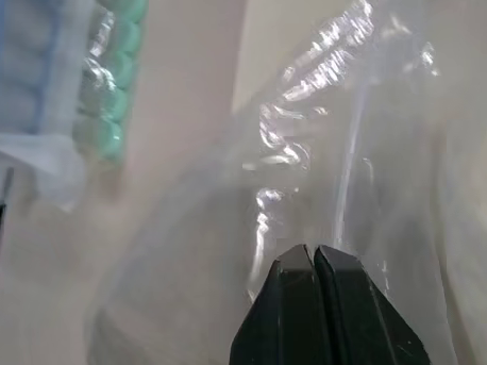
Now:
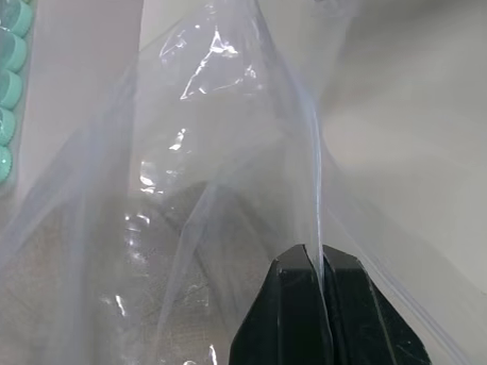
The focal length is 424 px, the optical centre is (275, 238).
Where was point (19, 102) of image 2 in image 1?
[131, 83]
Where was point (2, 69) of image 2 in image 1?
[118, 53]
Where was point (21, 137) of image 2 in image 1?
[131, 116]
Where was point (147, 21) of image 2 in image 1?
[249, 10]
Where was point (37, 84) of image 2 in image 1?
[147, 67]
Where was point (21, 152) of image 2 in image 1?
[131, 129]
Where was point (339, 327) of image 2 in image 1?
on the gripper
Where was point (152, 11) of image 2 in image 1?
out of view
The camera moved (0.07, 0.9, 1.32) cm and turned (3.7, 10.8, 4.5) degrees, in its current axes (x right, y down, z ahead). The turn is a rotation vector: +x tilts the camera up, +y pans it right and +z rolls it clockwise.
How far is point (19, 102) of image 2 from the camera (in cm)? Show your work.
Same point in image 1: (131, 83)
Lens distortion: small
Without the rotation = (131, 83) rotated by (-3.7, -10.8, -4.5) degrees = (27, 117)
Parallax in y = 117 − 102 = 15 px
Pixels from centre = 117 − 238 = -121 px
Depth = (focal length × move down − pixels from centre × move ahead) ÷ parallax = (424 × 0.9 − (-121) × 1.32) ÷ 15 = (381.6 − (-159.72)) ÷ 15 = 541.32 ÷ 15 = 36.1 cm
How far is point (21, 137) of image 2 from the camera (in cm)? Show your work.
Same point in image 1: (131, 116)
Lens distortion: small
Without the rotation = (131, 116) rotated by (-3.7, -10.8, -4.5) degrees = (29, 151)
Parallax in y = 151 − 137 = 14 px
Pixels from centre = 151 − 238 = -87 px
Depth = (focal length × move down − pixels from centre × move ahead) ÷ parallax = (424 × 0.9 − (-87) × 1.32) ÷ 14 = (381.6 − (-114.84)) ÷ 14 = 496.44 ÷ 14 = 35.5 cm
